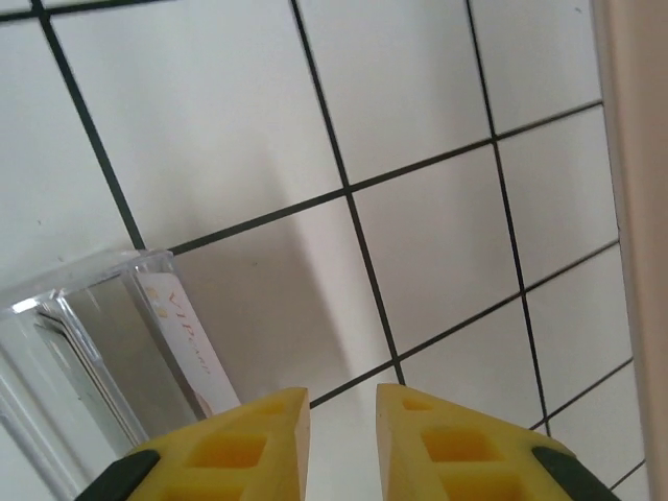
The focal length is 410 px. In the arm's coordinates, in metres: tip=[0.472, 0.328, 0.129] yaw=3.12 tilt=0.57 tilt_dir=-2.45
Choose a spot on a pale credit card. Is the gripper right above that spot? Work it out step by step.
Pale credit card: at (190, 350)
Spot straight below the gripper: (236, 308)
Error right in the image: about -0.026 m
Error up in the image: about -0.001 m
Image right, in the arm's axes = (cos(yaw), sin(yaw)) = (cos(3.12), sin(3.12)) = (-1.000, 0.022)
Image up, in the arm's axes = (-sin(yaw), cos(yaw)) = (-0.022, -1.000)
Move = error right * image right + error up * image up = -0.026 * (-1.000, 0.022) + (-0.001) * (-0.022, -1.000) = (0.026, 0.000) m
Target = tip + move = (0.472, 0.328) + (0.026, 0.000) = (0.498, 0.328) m
Distance to move = sqrt(0.026^2 + 0.000^2) = 0.026 m
Lined up (within 0.02 m)? 0.026 >= 0.02, so no
